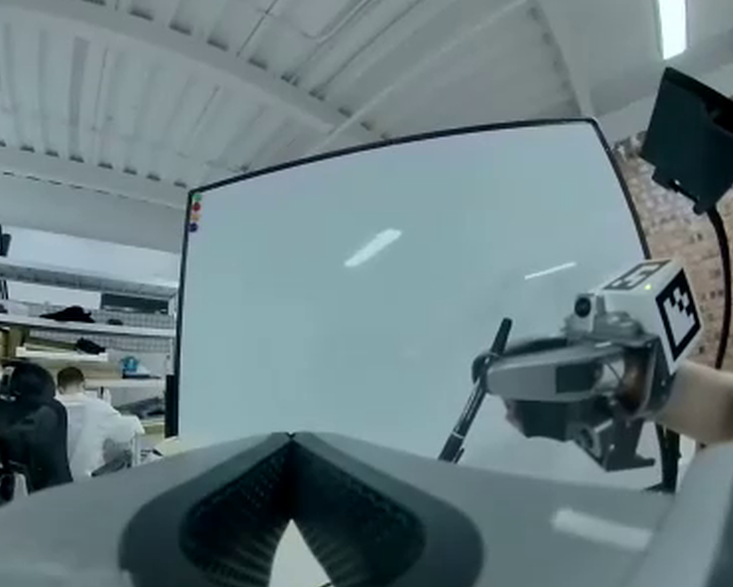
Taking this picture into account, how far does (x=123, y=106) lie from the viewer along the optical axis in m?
1.315

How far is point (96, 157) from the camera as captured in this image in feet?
5.349

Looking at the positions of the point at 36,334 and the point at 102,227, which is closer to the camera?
the point at 36,334

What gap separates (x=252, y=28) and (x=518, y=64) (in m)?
1.646

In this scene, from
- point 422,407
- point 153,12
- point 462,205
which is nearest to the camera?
point 422,407

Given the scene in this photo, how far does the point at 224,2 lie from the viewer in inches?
38.39

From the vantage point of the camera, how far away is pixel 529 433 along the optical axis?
264mm

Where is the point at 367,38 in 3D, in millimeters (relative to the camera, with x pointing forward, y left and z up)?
(1374, -90, 1387)

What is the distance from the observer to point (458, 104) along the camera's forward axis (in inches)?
78.13

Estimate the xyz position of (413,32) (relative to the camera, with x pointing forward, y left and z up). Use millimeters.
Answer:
(1376, -345, 1408)

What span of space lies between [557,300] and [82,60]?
2343 millimetres

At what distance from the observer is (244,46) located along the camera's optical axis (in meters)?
1.243

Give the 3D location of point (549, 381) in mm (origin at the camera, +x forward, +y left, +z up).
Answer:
(202, -128, -60)

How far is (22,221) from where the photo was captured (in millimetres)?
1529

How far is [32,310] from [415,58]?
3037mm

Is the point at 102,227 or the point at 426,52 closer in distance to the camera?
the point at 426,52

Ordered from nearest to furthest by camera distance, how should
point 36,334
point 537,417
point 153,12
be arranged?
1. point 537,417
2. point 153,12
3. point 36,334

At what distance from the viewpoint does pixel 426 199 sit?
2.194 ft

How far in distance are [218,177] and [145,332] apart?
58.96 inches

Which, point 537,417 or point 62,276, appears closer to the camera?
point 537,417

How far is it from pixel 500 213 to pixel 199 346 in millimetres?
768

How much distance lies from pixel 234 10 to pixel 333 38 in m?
0.547

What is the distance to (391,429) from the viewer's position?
1.932ft
